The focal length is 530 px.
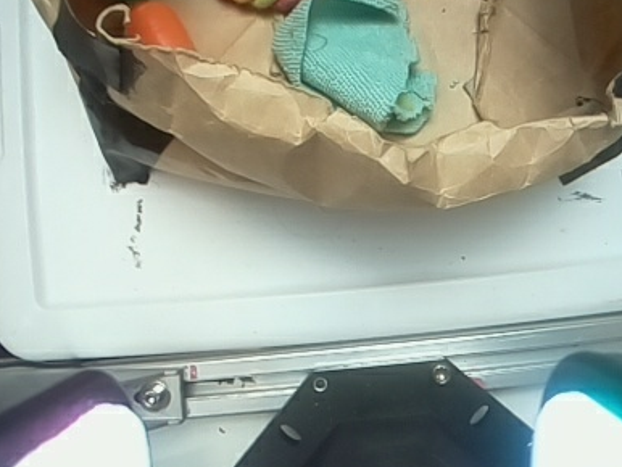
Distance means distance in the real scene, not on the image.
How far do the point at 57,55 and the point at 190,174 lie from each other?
0.104 meters

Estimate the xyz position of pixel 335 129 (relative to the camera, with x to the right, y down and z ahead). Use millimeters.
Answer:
(8, -33, 169)

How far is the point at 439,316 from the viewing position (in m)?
0.270

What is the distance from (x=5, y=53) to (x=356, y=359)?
25.2cm

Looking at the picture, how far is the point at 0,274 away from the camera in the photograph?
0.282 meters

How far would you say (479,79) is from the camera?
0.893 feet

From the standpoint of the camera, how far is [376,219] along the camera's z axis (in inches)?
10.75

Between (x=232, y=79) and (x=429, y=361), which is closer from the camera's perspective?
(x=232, y=79)

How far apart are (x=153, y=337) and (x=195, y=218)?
0.065 m

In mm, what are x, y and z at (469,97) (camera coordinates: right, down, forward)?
(83, -71, 274)

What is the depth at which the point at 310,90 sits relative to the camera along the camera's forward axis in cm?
25.5

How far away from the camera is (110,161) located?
0.912 ft

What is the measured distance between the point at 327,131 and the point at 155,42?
135 millimetres

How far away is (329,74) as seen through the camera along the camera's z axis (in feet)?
0.818

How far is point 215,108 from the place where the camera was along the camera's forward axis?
17.1 cm

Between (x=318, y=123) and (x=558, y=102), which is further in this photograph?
(x=558, y=102)

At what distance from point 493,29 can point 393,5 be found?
58 millimetres

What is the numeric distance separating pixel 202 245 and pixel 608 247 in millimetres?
210

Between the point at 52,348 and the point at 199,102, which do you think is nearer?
the point at 199,102

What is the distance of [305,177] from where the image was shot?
186 mm

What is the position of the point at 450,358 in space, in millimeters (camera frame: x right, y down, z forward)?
(71, 64, 270)
